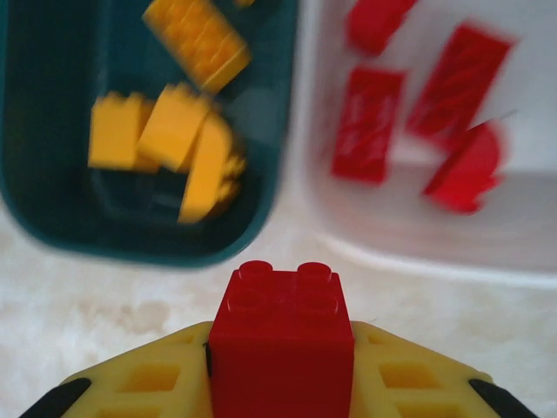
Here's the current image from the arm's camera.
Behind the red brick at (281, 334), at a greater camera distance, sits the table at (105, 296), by 7 in.
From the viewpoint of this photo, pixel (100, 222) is 9 in away.
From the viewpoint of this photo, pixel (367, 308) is 9 in away.
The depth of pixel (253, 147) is 9 in.
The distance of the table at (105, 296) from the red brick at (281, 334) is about 9 in.
